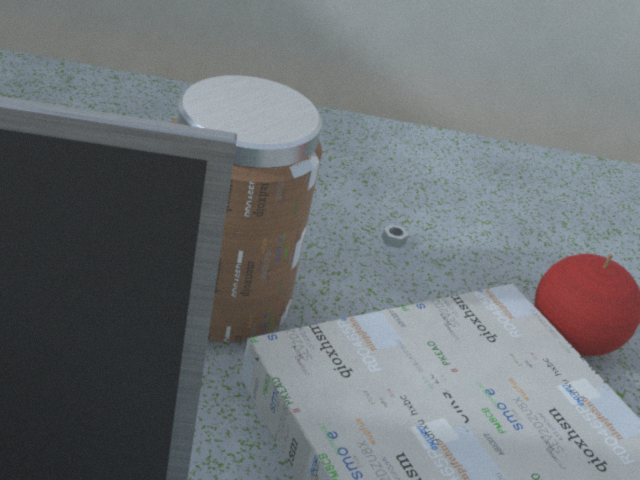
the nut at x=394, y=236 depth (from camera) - 65 centimetres
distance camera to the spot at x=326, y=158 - 74 centimetres
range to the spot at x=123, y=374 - 36 centimetres
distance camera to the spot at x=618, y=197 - 78 centimetres
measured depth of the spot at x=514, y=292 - 58 centimetres
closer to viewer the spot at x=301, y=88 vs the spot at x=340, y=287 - the spot at x=340, y=287
